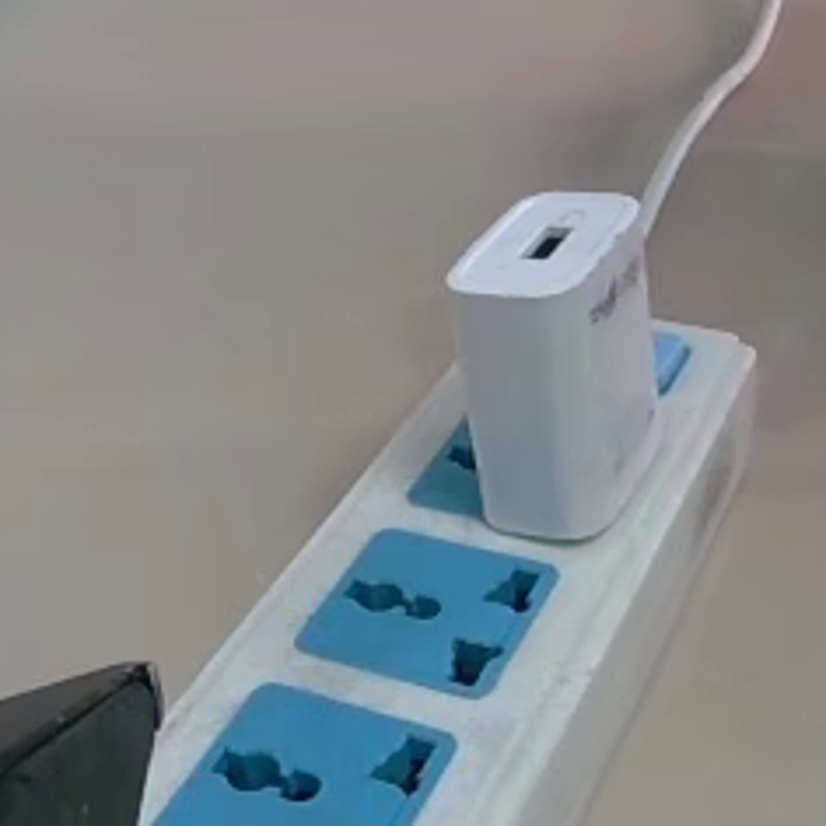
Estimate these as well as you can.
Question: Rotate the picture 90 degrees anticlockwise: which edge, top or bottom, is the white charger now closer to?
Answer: top

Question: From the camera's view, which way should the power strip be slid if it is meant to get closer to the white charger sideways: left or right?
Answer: right

